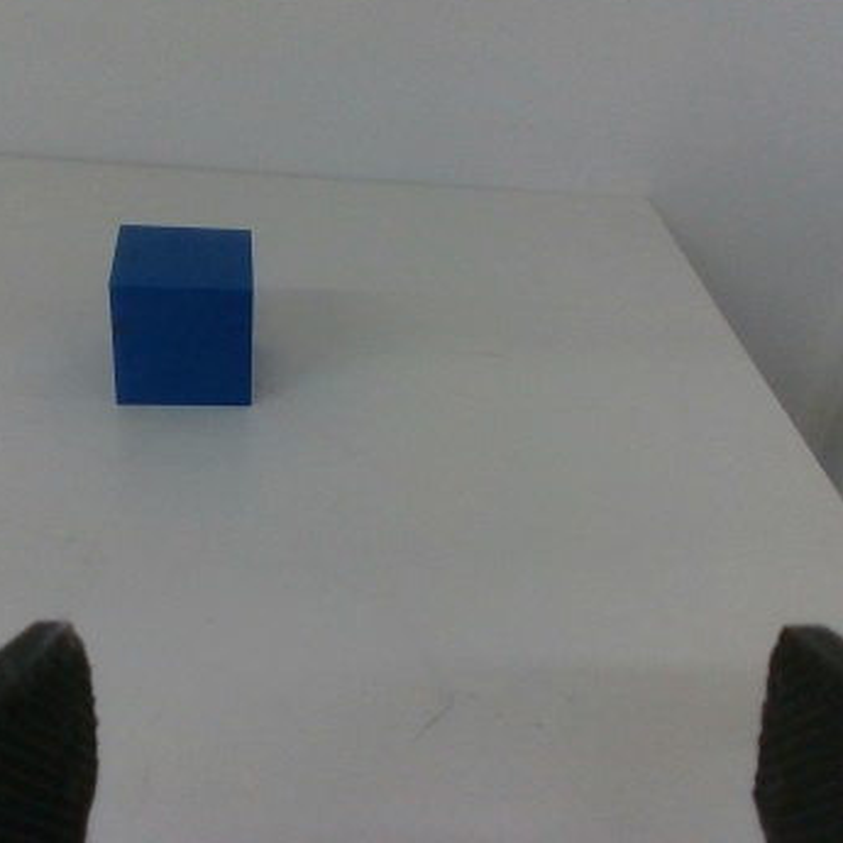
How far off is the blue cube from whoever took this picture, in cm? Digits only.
40.8
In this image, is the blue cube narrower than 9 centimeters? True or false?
true
